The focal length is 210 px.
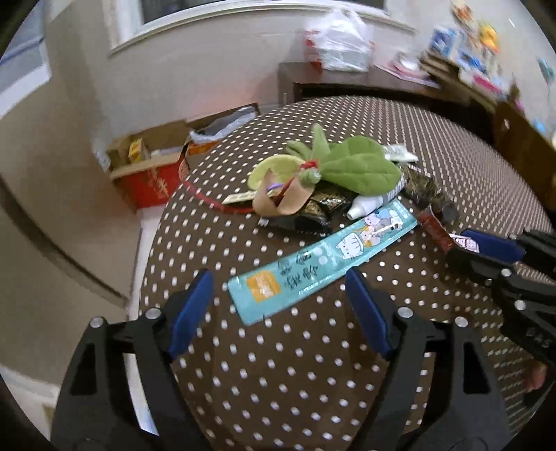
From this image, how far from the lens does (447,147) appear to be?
22.0 centimetres

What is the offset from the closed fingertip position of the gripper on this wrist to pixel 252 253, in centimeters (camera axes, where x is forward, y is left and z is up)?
(0.7, 1.7, 1.1)

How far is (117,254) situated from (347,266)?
970mm

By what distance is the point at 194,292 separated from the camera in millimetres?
84

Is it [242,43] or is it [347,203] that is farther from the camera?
[242,43]

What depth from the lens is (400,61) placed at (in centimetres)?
76.5

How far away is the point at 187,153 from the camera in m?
0.845

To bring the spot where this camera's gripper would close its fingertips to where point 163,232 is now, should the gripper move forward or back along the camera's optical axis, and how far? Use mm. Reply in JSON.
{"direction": "forward", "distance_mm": 21}

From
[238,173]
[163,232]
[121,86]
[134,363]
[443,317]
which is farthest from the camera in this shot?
[121,86]

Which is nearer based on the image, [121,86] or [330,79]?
[330,79]

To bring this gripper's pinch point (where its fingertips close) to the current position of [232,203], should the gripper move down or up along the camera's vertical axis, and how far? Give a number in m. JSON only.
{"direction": "up", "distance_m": 0.045}

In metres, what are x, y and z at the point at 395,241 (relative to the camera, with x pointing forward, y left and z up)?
(0.135, -0.082, -0.018)

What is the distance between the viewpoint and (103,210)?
0.671 meters

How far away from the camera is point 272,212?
0.136m

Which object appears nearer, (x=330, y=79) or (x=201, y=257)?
(x=201, y=257)

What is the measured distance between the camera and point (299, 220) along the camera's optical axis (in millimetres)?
140

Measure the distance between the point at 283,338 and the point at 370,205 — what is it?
0.103m

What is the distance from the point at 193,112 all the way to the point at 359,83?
31.12 inches

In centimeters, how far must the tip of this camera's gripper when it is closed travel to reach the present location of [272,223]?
3.4

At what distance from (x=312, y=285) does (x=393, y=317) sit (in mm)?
58

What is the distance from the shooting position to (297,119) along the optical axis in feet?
0.839

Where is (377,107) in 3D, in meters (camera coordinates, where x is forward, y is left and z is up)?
(0.287, -0.159, 0.175)

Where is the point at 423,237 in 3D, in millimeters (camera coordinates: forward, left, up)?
(134, -109, -16)

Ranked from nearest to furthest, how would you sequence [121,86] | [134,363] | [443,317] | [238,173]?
[443,317] → [238,173] → [134,363] → [121,86]

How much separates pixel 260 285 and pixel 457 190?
21.4cm

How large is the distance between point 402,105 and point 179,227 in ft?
1.314

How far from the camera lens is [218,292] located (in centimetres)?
12.0
